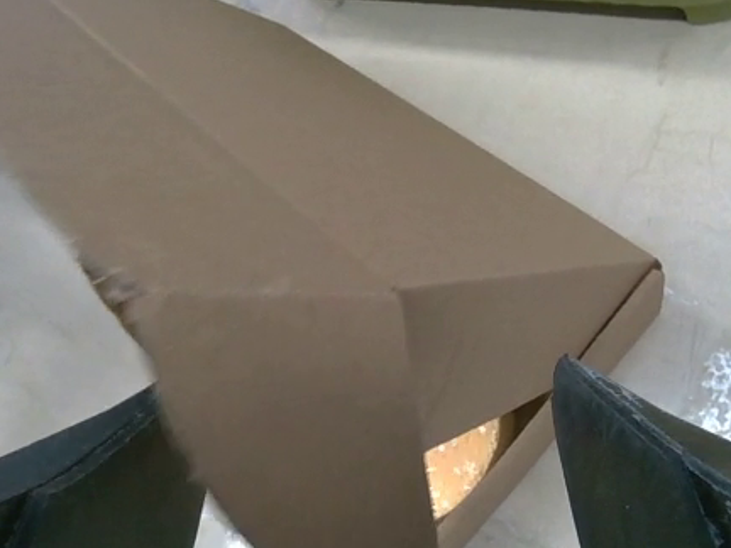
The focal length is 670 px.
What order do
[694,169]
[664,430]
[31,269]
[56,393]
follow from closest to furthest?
1. [664,430]
2. [694,169]
3. [56,393]
4. [31,269]

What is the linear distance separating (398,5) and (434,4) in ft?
0.08

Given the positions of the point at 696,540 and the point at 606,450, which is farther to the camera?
the point at 606,450

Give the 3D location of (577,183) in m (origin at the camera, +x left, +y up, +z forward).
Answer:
(-0.113, 0.048, 0.353)

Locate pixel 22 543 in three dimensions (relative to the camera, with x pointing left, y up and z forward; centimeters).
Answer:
(3.7, -2.9, 7.1)

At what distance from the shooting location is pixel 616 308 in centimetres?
26.2

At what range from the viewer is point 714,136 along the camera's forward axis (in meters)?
0.33

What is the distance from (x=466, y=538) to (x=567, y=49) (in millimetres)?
274

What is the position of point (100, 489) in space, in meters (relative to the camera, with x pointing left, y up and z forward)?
(0.036, -0.029, 0.090)

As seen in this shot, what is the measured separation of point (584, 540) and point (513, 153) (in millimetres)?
282

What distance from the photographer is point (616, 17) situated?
1.240ft

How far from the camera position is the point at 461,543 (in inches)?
12.05

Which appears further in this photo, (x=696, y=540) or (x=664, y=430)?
(x=664, y=430)

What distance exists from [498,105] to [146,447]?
330 millimetres

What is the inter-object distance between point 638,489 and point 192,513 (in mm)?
83

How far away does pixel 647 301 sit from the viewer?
11.20 inches

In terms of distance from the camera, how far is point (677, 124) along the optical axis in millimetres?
343

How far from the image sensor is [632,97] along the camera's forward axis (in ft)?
1.17

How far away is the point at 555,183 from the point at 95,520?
0.32 meters

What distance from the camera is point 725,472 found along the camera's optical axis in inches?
3.21

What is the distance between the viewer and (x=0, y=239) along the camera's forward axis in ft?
1.71

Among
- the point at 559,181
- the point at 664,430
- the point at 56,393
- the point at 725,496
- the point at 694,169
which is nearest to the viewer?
the point at 725,496

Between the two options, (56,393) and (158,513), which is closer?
(158,513)
